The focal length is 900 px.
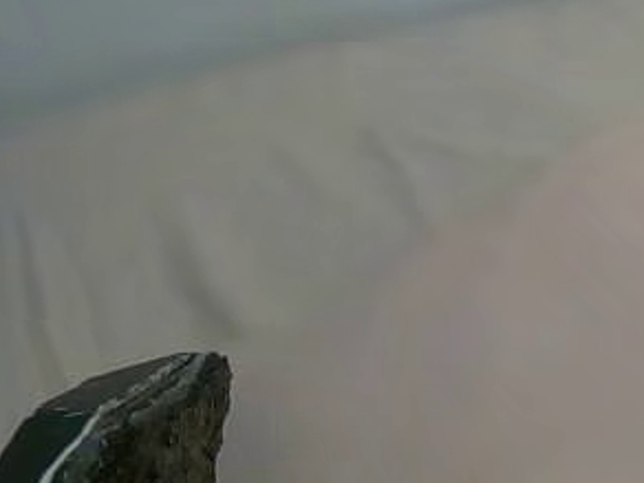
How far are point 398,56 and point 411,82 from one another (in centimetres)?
4.3

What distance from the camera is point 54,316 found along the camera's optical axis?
0.651 meters

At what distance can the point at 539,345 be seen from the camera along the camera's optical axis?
0.348 m

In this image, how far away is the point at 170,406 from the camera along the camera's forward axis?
9.0 cm

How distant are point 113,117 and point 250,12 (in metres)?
0.160

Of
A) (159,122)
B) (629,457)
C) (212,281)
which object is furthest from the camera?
(159,122)

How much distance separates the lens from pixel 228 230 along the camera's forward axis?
0.703m

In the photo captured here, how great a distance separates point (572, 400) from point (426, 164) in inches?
16.85

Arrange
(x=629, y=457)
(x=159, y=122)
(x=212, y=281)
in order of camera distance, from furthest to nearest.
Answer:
1. (x=159, y=122)
2. (x=212, y=281)
3. (x=629, y=457)

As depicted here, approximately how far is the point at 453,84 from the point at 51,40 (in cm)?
36.3

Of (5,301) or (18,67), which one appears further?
(18,67)

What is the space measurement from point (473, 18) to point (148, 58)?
1.016ft

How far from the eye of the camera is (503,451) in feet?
1.033

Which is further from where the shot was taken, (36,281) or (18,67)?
(18,67)

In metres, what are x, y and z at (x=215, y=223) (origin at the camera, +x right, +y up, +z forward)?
(-0.080, 0.012, 0.711)

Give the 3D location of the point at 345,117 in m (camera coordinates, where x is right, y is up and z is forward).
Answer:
(0.022, 0.106, 0.797)

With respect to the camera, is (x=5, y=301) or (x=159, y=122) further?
(x=159, y=122)

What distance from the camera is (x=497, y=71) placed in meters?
0.809

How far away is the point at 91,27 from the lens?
2.802ft

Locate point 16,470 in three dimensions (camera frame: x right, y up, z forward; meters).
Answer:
(-0.024, -0.019, 0.075)

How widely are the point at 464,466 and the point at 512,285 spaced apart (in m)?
0.095

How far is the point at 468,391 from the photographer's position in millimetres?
340

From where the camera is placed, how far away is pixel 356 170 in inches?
29.22
